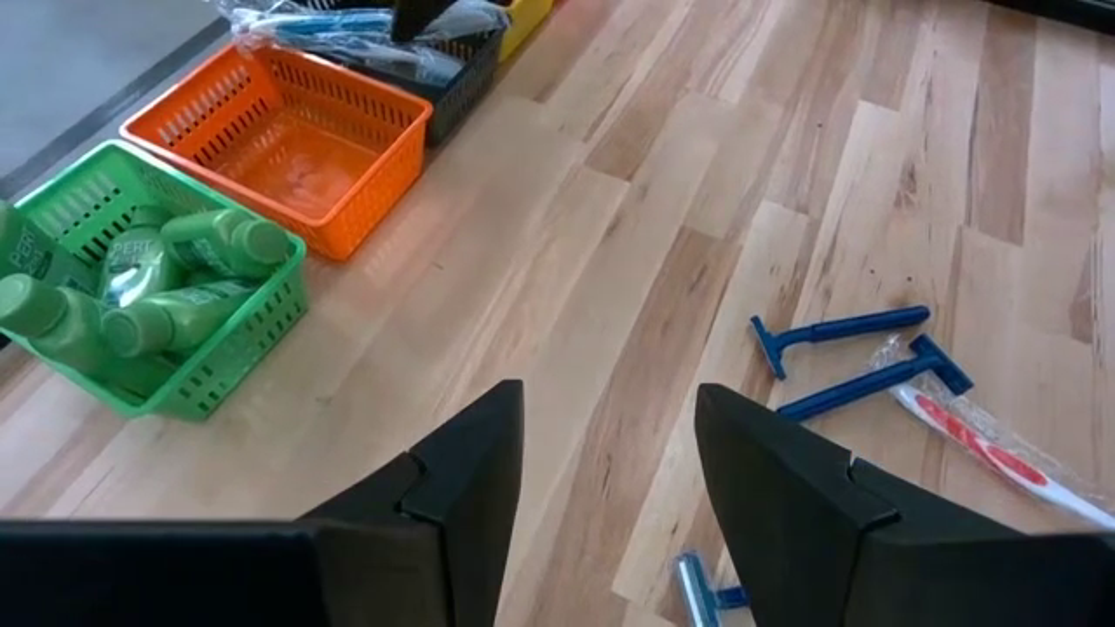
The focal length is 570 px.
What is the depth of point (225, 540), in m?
0.04
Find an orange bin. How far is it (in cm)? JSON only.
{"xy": [281, 128], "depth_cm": 40.9}
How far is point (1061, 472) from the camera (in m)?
0.31
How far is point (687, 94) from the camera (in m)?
0.45
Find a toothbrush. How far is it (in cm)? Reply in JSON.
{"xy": [946, 424], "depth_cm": 31.7}
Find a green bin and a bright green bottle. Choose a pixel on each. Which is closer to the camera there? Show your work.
Green bin: at (117, 180), depth ≈ 33.3 cm
Bright green bottle: at (171, 321), depth ≈ 25.6 cm
Compare the depths: 25.6 < 33.3
Closer to the camera: bright green bottle
